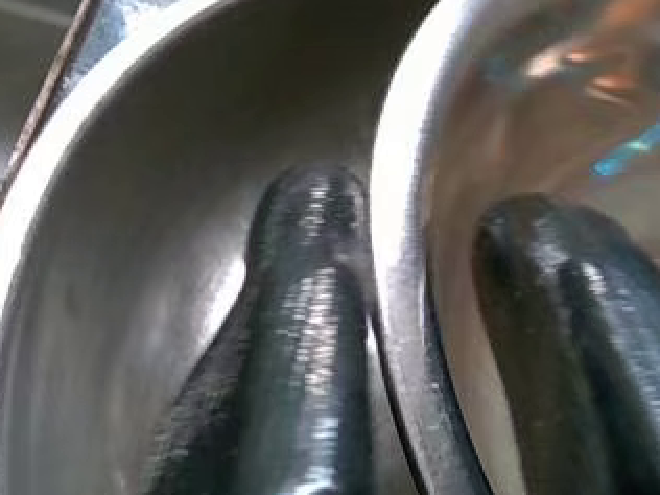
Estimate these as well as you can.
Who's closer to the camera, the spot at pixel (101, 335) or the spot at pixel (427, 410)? Out of the spot at pixel (101, 335) and the spot at pixel (427, 410), closest to the camera is the spot at pixel (427, 410).
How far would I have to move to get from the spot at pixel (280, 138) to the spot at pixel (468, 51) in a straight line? Straight-line distance, the spot at pixel (280, 138) to the spot at pixel (468, 51): 46 millimetres.
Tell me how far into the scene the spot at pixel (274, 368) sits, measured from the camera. The distance from the camera to the spot at pixel (274, 368) is 65 millimetres.
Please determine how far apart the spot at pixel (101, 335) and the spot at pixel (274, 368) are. The spot at pixel (101, 335) and the spot at pixel (274, 368) sit about 53 millimetres from each other.
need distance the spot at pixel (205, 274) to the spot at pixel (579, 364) The estimated distance from the spot at pixel (579, 364) to the spot at pixel (205, 274) is 71 millimetres.
